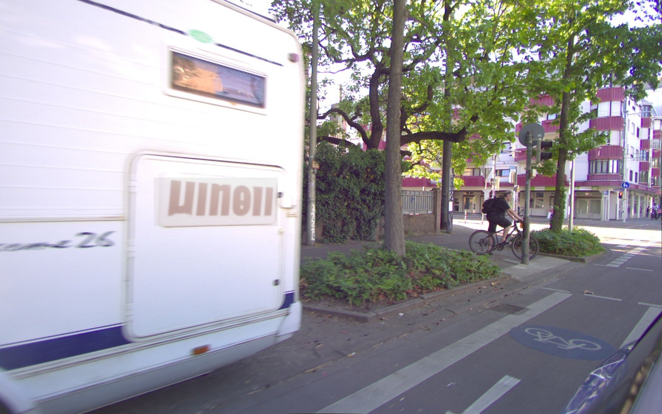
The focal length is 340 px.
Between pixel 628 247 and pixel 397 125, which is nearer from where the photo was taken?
pixel 397 125

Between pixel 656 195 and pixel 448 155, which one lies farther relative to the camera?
pixel 656 195

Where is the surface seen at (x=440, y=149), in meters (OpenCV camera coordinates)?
(6.73, -3.02, 20.16)

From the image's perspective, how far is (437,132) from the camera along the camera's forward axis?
14.3m

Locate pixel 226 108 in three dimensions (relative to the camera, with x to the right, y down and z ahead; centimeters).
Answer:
(-70, -64, 240)

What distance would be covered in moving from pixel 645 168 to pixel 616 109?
19989mm

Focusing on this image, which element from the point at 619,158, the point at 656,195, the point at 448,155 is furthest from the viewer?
the point at 656,195

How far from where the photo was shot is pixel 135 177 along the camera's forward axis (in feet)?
6.66

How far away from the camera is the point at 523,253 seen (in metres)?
9.18

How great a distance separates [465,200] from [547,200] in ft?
31.6

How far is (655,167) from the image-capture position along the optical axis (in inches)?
1985

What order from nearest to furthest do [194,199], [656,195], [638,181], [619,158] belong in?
[194,199] < [619,158] < [638,181] < [656,195]

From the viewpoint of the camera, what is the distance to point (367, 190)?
10.8 m

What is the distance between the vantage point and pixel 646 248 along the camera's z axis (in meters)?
12.0

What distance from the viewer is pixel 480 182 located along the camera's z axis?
41586 mm

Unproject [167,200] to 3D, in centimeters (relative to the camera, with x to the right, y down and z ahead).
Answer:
(-100, -2, 215)

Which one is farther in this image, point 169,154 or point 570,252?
point 570,252

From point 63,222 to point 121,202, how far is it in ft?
0.95

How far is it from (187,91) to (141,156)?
0.50 metres

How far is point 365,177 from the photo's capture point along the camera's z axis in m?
11.8

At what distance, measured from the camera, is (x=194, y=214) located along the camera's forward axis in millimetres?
2249

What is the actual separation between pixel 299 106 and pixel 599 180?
1625 inches

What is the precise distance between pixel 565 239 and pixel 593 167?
31976mm
